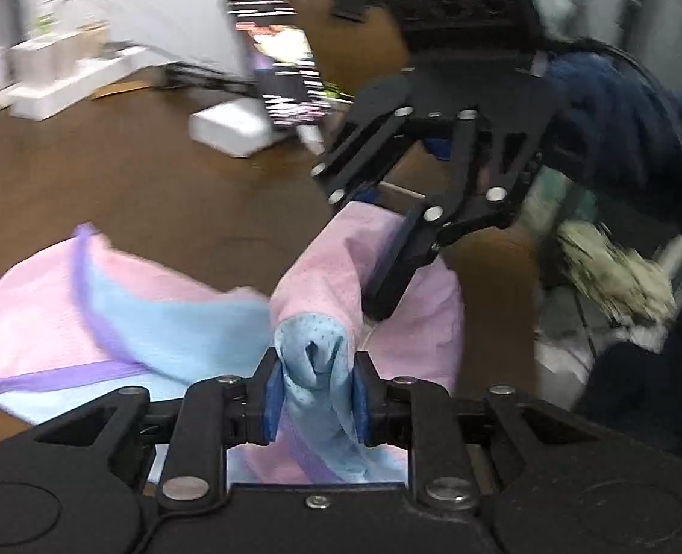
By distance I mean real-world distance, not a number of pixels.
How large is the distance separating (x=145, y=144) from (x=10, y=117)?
216mm

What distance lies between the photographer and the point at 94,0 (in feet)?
2.010

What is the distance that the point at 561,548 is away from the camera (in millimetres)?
43

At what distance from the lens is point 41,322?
0.217 m

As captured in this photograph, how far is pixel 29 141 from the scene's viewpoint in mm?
369

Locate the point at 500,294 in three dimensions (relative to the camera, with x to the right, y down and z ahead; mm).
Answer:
(115, 14, 311)

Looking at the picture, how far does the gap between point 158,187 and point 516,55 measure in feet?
0.919

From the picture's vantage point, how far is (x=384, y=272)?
0.171 meters

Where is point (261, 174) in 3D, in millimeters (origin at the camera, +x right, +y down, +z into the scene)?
(-68, -87, 375)

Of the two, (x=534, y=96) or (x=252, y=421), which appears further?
(x=534, y=96)

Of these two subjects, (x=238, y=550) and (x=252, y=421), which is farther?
(x=252, y=421)

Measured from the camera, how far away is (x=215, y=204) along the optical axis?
333mm

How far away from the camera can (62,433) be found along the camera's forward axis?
73 mm

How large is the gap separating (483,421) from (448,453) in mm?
25

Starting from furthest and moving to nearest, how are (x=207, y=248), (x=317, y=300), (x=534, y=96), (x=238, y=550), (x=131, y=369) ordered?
(x=207, y=248), (x=131, y=369), (x=534, y=96), (x=317, y=300), (x=238, y=550)

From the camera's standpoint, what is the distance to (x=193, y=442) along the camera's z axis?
0.075 m

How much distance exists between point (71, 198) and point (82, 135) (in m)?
0.124

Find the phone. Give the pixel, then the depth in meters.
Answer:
[284, 76], 0.389 meters
